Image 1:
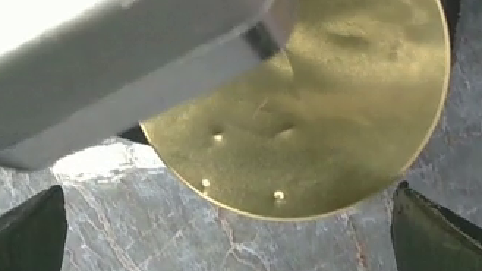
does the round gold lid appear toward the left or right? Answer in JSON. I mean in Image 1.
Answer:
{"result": "right"}
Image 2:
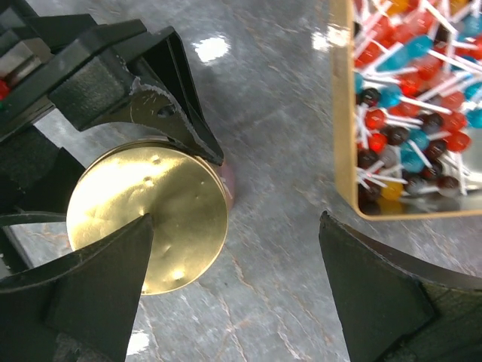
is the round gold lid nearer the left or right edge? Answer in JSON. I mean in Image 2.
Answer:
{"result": "left"}
